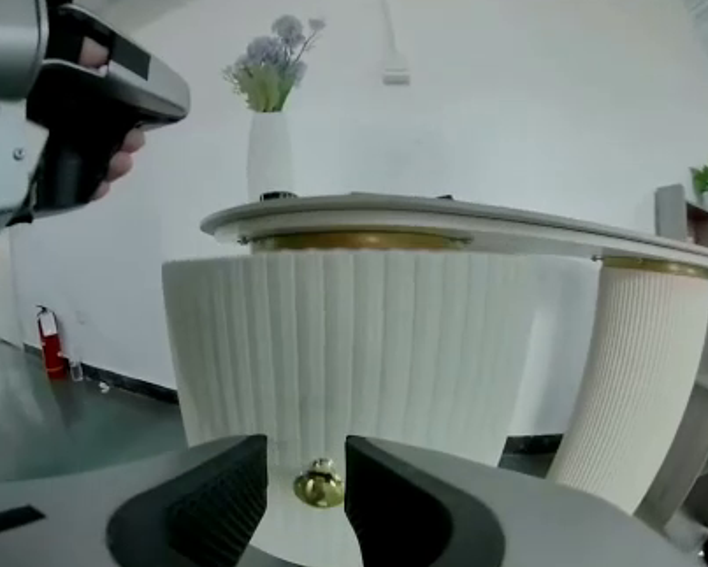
(1) what depth is point (x=188, y=237) at
Round it.
Solution: Point (x=188, y=237) lies at roughly 94 centimeters from the camera.
(2) Find the depth of point (x=262, y=114). Round it.
Solution: The picture puts point (x=262, y=114) at a depth of 38 centimeters.
(3) What's the 3D distance point (x=476, y=148) to point (x=108, y=409)? Round it.
Solution: The estimated distance from point (x=108, y=409) to point (x=476, y=148) is 193 centimeters.
